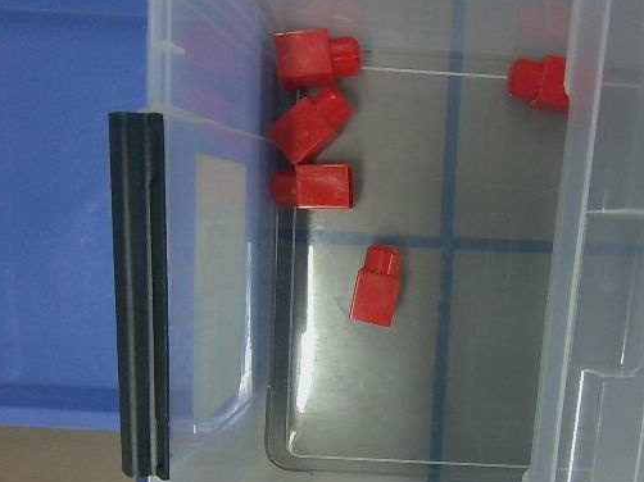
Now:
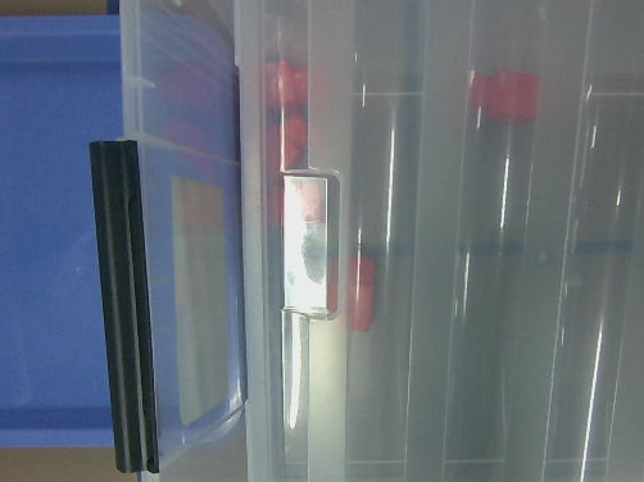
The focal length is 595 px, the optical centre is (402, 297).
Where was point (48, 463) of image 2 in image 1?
[42, 442]
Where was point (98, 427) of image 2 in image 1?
[98, 410]
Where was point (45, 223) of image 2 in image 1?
[48, 188]
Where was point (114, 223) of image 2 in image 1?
[133, 205]
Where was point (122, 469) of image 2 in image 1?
[128, 472]
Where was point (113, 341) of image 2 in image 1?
[126, 335]
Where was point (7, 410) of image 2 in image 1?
[0, 385]
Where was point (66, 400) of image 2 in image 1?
[63, 378]
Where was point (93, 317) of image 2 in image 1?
[96, 292]
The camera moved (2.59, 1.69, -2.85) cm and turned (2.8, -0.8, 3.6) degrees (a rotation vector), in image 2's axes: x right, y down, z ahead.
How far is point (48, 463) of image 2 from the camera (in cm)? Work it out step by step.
Same point in image 1: (42, 442)
Lens distortion: small
With the camera's turn undone = (42, 442) rotated by (-2.8, 0.8, -3.6) degrees = (59, 494)
Shift in y = 494 - 463 = 31 px
Pixels from centre = 494 - 297 = 197 px
Depth = (focal length × move down - pixels from centre × move ahead) / shift = (595 × 1.69 - 197 × (-2.85)) / 31 = (1005.55 - (-561.45)) / 31 = 1567 / 31 = 50.5 cm
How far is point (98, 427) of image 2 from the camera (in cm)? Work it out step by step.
Same point in image 1: (98, 410)
Lens distortion: small
With the camera's turn undone = (98, 410) rotated by (-2.8, 0.8, -3.6) degrees = (114, 458)
Shift in y = 458 - 427 = 31 px
Pixels from centre = 458 - 297 = 161 px
Depth = (focal length × move down - pixels from centre × move ahead) / shift = (595 × 1.69 - 161 × (-2.85)) / 31 = (1005.55 - (-458.85)) / 31 = 1464.4 / 31 = 47.2 cm
